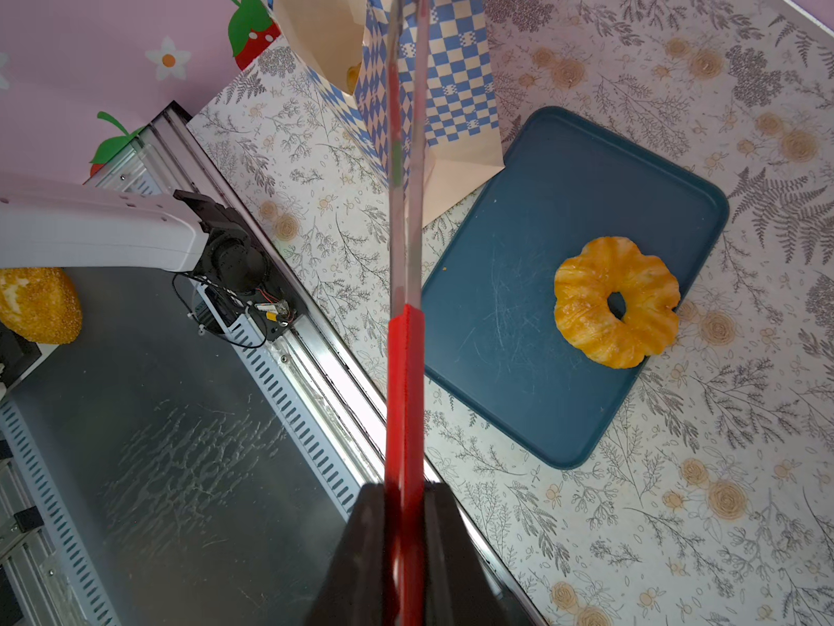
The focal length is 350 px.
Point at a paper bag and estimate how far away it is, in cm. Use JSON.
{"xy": [467, 159], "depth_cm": 44.9}
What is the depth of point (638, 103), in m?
0.48
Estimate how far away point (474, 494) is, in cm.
44.5
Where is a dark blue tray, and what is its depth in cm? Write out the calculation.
Position in the image: (582, 185)
Edge pixels: (481, 415), (639, 146)
Span in the image = √((639 - 481)² + (415 - 146)²) = 312 px
Actual span ≈ 39.0 cm
Distance = focal length × actual span / span in the image = 350 × 39.0 / 312 = 43.8 cm
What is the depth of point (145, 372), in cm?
53.8
